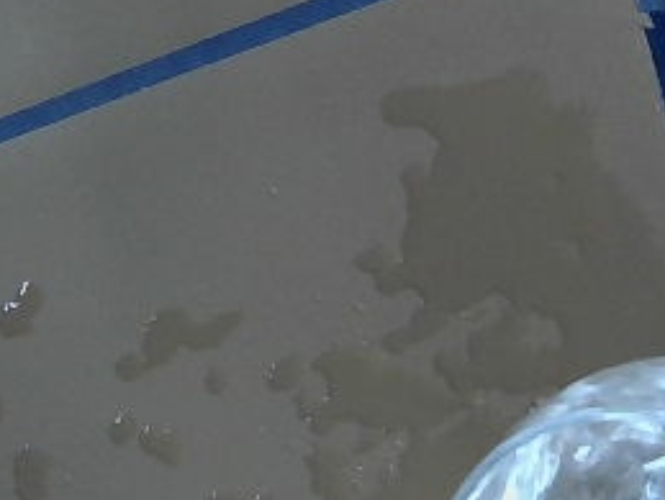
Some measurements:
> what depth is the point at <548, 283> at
The point at <548, 283> is at a depth of 38.0 centimetres.
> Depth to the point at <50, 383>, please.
The distance between the camera and the point at <50, 383> comes out to 46.4 centimetres.
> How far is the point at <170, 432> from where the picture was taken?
Seen from the camera, the point at <170, 432> lies at a depth of 43.8 centimetres.
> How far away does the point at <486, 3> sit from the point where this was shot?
Looking through the camera, the point at <486, 3> is about 39.8 centimetres away.
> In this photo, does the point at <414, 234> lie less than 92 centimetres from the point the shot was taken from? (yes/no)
Yes.
